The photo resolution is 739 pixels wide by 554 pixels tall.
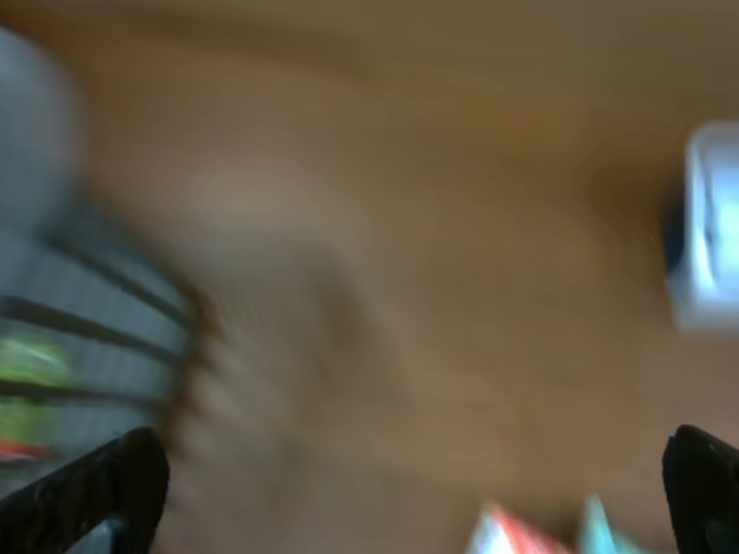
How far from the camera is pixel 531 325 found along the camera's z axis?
1.402 feet

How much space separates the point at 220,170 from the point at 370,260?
0.173 meters

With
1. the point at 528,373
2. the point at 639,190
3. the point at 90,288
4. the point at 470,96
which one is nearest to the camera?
the point at 90,288

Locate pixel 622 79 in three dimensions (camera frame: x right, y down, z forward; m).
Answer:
(0.251, -0.197, 0.472)

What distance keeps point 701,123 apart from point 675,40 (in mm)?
97

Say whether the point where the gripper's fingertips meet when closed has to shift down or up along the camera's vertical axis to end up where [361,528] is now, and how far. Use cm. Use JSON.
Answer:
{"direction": "down", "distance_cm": 16.6}

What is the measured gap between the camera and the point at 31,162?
1.606 ft

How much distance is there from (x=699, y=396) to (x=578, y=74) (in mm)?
325

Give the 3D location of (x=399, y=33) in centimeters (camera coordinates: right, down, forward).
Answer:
(3.0, -24.0, 49.1)

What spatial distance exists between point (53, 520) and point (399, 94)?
1.598ft

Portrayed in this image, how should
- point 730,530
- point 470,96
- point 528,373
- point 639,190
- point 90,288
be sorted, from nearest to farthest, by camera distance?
point 730,530 < point 90,288 < point 528,373 < point 639,190 < point 470,96

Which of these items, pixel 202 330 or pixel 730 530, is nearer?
pixel 730 530

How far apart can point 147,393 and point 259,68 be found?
13.08 inches

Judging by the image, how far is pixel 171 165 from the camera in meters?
0.503

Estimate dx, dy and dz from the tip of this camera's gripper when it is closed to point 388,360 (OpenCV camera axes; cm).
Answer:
(0.9, 3.8, 33.7)

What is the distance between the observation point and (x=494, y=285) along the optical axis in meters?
0.440

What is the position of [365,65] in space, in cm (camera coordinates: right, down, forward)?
(-0.3, -21.7, 51.5)

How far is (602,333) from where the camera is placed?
0.419 metres

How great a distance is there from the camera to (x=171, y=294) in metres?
0.465

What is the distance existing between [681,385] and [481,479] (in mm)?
189

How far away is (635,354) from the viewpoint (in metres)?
0.411

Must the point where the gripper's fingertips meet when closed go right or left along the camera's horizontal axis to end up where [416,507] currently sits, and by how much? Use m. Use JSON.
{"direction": "right", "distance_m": 0.030}

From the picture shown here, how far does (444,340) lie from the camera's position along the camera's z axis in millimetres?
431

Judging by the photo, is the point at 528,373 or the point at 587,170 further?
the point at 587,170

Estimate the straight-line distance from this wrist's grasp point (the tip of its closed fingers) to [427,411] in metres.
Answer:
0.334

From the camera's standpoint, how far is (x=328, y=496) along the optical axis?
40.6 centimetres

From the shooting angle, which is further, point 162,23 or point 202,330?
point 162,23
